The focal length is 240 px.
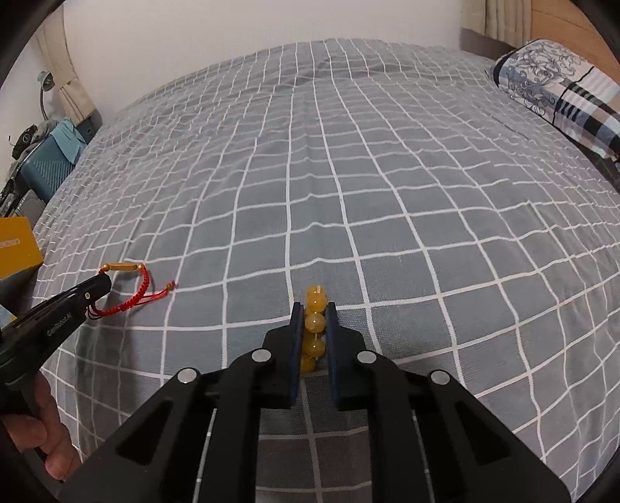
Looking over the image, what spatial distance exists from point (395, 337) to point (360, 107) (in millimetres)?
389

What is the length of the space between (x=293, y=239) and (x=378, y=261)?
6.7 cm

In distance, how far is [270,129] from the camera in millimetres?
344

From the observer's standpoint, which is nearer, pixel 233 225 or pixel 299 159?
pixel 233 225

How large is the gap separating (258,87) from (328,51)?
273mm

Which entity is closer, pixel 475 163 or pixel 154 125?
pixel 475 163

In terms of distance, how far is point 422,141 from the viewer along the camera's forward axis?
0.876 feet

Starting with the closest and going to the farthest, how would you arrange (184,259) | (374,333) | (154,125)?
(374,333)
(184,259)
(154,125)

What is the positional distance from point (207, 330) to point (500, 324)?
19.8 centimetres

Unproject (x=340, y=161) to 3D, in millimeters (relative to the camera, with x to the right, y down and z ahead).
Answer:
(26, -101, 254)

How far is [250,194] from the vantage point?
22.7 centimetres

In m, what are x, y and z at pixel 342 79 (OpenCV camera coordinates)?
(0.065, -0.438, 0.488)

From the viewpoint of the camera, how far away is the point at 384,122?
12.39 inches

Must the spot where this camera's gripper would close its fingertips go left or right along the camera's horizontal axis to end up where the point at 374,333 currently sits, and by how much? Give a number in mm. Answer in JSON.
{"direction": "right", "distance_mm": 33}

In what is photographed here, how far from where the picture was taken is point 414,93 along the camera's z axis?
1.304 ft

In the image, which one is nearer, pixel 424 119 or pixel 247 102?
pixel 424 119

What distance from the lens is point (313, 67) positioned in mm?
520

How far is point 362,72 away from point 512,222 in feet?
1.867

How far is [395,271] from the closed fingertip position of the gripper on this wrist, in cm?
6.2

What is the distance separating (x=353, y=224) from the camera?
186 mm

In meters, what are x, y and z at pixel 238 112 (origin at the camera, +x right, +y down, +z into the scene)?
(-0.169, -0.300, 0.430)

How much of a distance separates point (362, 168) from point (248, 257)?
15.0 cm

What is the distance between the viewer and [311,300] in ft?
0.373

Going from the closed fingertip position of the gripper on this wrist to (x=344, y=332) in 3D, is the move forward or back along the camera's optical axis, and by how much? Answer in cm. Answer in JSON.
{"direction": "back", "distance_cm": 4.3}

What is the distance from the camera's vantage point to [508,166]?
212 mm

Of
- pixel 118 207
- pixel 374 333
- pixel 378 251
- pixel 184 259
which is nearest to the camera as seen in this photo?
pixel 374 333

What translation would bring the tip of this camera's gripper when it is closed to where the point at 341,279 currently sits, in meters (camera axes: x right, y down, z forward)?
(0.015, -0.019, 0.027)
